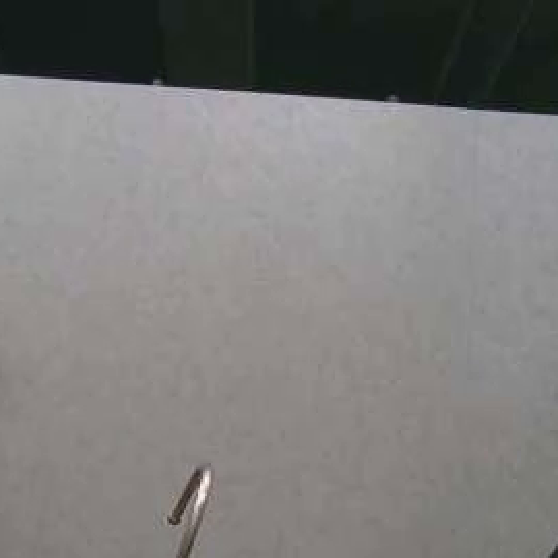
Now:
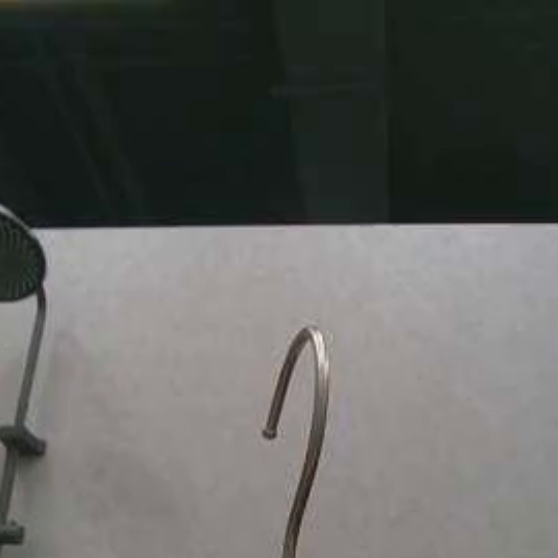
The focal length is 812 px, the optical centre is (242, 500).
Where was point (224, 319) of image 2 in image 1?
[59, 182]
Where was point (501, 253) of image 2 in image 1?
[340, 130]
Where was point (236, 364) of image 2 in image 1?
[71, 231]
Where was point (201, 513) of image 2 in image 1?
[34, 384]
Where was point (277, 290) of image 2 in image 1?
[115, 154]
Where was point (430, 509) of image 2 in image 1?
[259, 385]
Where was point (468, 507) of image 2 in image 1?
[294, 384]
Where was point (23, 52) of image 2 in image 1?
out of view
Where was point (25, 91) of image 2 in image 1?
out of view
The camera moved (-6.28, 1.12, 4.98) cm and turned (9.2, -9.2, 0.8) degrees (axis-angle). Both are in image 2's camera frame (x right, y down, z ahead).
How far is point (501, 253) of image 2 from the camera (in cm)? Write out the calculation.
In image 1: (340, 130)
Lens distortion: small
Without the rotation = (340, 130) rotated by (-9.2, 9.2, -0.8) degrees = (462, 267)
Disparity in x = 462 - 501 = -39 px
Pixels from centre = 462 - 242 = 220 px
Depth = (focal length * move right - pixels from centre * move ahead) / disparity = (812 * (-6.28) - 220 * 4.98) / (-39) = (-5099.36 - 1095.6) / (-39) = -6194.96 / (-39) = 158.8 cm
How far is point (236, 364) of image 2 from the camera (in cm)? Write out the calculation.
In image 1: (71, 231)
Lens distortion: small
Without the rotation = (71, 231) rotated by (-9.2, 9.2, -0.8) degrees = (205, 375)
Disparity in x = 205 - 236 = -31 px
Pixels from centre = 205 - 242 = -37 px
Depth = (focal length * move right - pixels from centre * move ahead) / disparity = (812 * (-6.28) - (-37) * 4.98) / (-31) = (-5099.36 - (-184.26)) / (-31) = -4915.1 / (-31) = 158.6 cm
